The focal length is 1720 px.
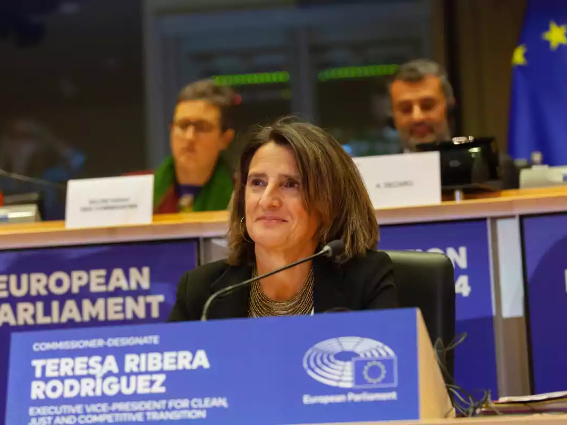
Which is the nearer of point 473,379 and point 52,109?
point 473,379

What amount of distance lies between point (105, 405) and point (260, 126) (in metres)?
2.02

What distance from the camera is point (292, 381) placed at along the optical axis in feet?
8.38

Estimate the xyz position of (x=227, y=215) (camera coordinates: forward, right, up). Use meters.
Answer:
(5.90, -0.19, -0.01)

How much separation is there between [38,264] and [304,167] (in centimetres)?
213

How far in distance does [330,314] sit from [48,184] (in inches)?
171

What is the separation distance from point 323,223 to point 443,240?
149 centimetres

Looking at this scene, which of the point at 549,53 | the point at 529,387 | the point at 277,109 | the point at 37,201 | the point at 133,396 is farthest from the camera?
the point at 277,109

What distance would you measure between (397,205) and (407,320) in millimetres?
3253

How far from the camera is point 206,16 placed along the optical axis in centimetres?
1174

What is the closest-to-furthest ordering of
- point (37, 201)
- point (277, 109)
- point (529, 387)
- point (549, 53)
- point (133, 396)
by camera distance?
1. point (133, 396)
2. point (529, 387)
3. point (37, 201)
4. point (549, 53)
5. point (277, 109)

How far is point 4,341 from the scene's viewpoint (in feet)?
19.4

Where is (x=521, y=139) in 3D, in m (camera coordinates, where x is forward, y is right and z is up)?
(9.30, 1.29, 0.40)

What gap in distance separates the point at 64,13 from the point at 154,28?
69 centimetres

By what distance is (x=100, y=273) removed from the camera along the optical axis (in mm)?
5997

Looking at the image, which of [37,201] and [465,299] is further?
[37,201]

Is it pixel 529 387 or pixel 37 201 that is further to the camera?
pixel 37 201

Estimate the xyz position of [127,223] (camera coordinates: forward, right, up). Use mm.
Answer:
(6075, -551, -40)

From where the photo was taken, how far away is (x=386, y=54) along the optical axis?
448 inches

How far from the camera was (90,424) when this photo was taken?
2584 mm

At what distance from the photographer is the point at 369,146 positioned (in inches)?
451

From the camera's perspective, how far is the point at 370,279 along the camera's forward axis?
410 cm

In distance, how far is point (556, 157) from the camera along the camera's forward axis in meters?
9.14
